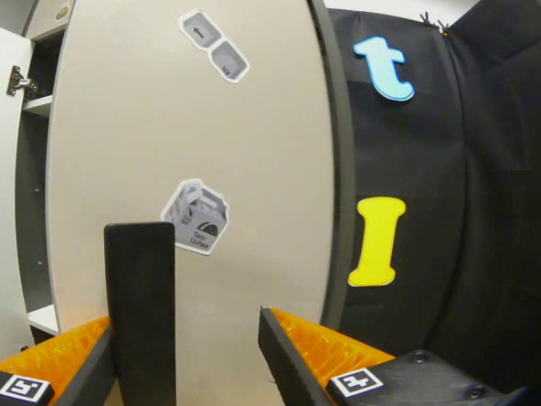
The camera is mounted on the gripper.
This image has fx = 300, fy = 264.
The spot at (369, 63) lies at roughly 81.7 cm from the camera.
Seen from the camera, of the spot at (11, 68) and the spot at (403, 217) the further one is the spot at (403, 217).
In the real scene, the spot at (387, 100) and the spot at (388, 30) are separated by 32.3 cm, point to point.
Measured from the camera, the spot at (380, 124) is 83.1 cm away.
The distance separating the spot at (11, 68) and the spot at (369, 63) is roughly 97.5 cm.
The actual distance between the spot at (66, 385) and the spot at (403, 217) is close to 92.1 cm.
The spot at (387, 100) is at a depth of 82.1 cm.
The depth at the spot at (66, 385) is 6.1 cm.
